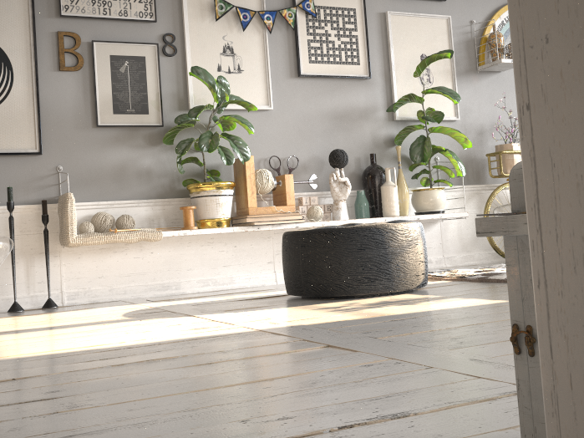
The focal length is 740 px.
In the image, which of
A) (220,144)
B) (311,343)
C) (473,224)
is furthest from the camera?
(473,224)

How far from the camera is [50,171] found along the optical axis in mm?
4290

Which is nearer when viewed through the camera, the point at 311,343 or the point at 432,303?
the point at 311,343

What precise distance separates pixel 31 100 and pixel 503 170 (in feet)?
11.1

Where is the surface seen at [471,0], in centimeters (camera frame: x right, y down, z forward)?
(140, -171, 576)

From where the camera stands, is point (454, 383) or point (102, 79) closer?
point (454, 383)

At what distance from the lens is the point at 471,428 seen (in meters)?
1.16

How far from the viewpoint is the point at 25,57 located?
13.9 ft

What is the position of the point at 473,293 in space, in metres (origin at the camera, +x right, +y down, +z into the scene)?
(0.80, 0.33, 3.31)

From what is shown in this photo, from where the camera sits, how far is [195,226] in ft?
15.3

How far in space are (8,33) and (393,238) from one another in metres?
2.52

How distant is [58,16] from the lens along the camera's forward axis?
14.3 feet

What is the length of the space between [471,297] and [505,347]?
131cm

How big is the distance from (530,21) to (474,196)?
5247 mm

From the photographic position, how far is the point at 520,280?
937 millimetres

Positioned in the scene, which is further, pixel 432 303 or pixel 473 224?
pixel 473 224

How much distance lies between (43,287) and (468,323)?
2.74 meters

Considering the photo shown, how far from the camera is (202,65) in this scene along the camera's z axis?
4722 mm

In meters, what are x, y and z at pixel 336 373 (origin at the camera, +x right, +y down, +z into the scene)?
(0.10, 0.35, 1.68)

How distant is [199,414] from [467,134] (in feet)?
15.3

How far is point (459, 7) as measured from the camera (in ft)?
18.7

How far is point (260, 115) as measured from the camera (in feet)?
16.1

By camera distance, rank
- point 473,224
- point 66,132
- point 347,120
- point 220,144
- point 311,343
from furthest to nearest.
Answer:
1. point 473,224
2. point 347,120
3. point 220,144
4. point 66,132
5. point 311,343
